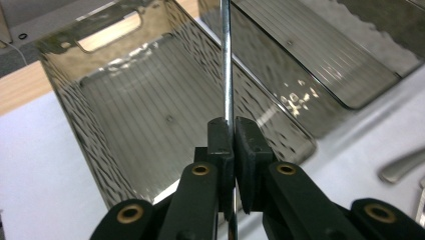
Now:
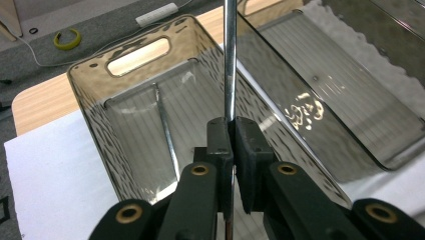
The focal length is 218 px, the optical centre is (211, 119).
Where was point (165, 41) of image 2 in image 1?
[135, 13]
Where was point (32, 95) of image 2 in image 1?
[10, 81]
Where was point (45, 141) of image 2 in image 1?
[22, 121]
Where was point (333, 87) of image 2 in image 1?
[308, 50]
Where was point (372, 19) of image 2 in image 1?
out of view
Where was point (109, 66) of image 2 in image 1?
[80, 41]
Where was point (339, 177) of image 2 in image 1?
[314, 132]
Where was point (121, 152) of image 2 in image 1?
[97, 124]
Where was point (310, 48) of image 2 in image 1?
[284, 16]
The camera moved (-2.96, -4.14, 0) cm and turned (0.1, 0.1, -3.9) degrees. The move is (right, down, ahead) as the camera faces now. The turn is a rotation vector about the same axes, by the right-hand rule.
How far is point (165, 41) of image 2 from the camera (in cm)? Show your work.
Same point in image 1: (135, 13)
Lens distortion: small
Corrected for the turn = (135, 13) rotated by (-0.1, -0.1, 3.9) degrees = (142, 8)
Shift in y = 8 - 41 = -33 px
Pixels from centre = 8 - 119 = -111 px
Depth = (focal length · move down - pixels from centre · move ahead) / shift = (218 · (-4.14) - (-111) · 0) / (-33) = (-902.52 - 0) / (-33) = -902.52 / (-33) = 27.3 cm
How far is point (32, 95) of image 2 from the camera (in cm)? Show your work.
Same point in image 1: (10, 81)
Lens distortion: small
Corrected for the turn = (10, 81) rotated by (-0.1, -0.1, 3.9) degrees = (12, 68)
Shift in y = 68 - 95 = -27 px
Pixels from centre = 68 - 119 = -51 px
Depth = (focal length · move down - pixels from centre · move ahead) / shift = (218 · (-4.14) - (-51) · 0) / (-27) = (-902.52 - 0) / (-27) = -902.52 / (-27) = 33.4 cm
